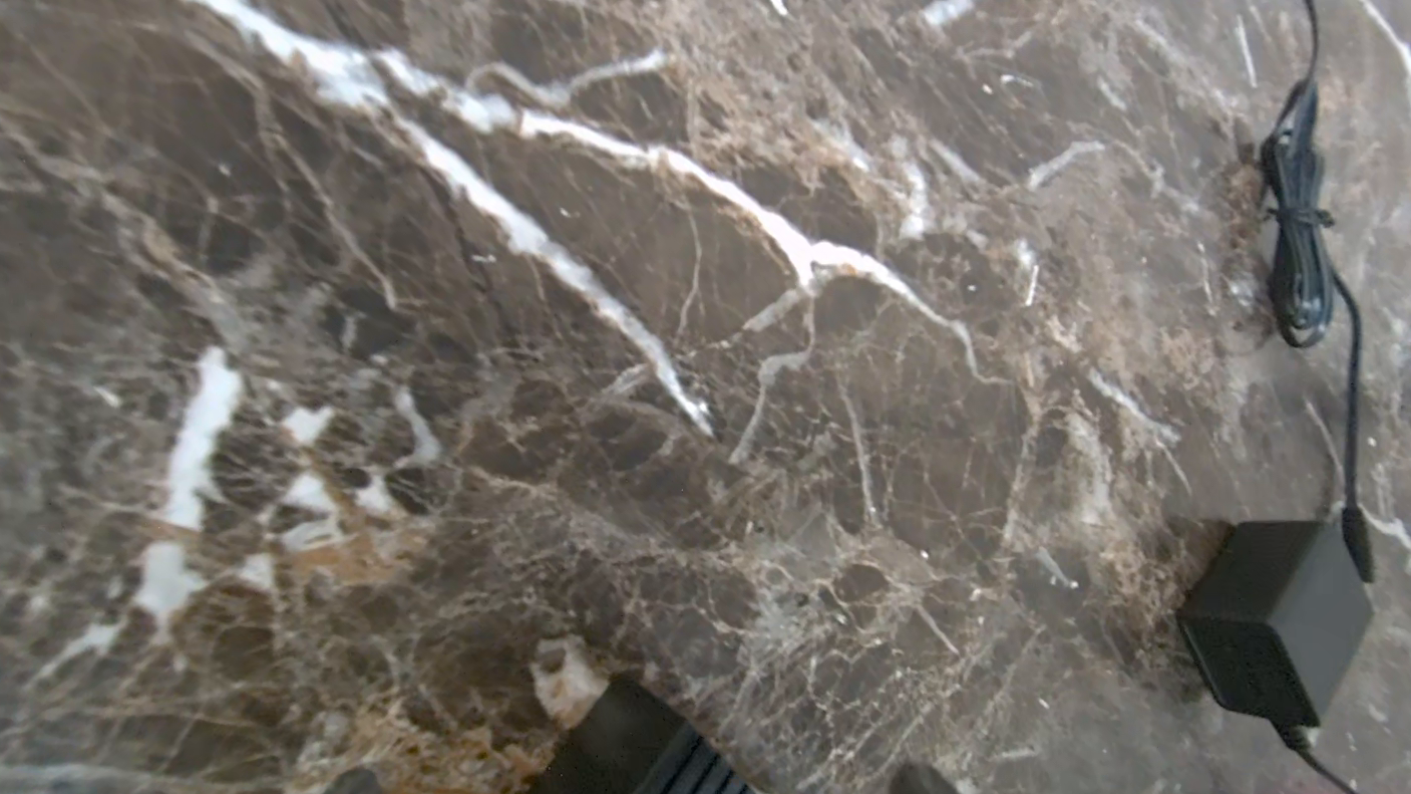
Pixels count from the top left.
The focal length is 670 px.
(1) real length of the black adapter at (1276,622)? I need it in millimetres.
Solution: 62 mm
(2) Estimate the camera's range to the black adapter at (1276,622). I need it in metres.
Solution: 0.189 m
